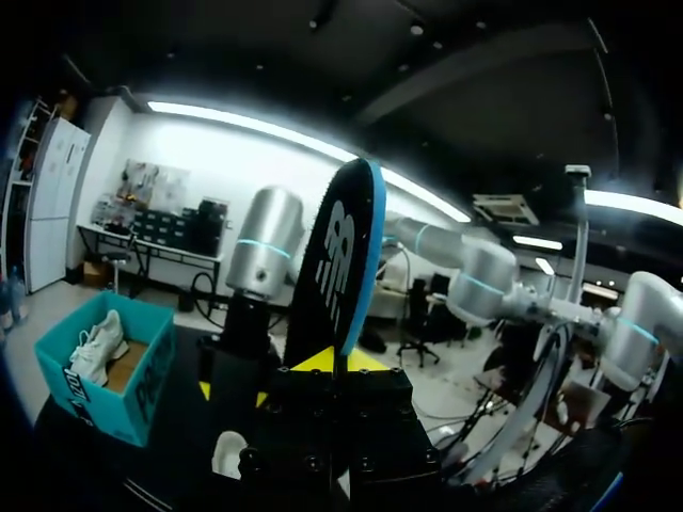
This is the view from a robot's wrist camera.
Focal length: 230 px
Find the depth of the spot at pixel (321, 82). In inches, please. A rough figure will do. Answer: Its depth is about 89 in.
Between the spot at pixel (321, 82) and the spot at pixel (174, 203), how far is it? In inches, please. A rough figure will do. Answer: I get 95 in.
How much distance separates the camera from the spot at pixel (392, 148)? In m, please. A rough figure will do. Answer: It's about 3.24 m away.
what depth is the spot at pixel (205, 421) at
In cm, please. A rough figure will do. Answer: Maybe 35 cm.
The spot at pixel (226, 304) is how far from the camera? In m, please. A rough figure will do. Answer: It's about 2.82 m away.
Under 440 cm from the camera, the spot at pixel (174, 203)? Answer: Yes.
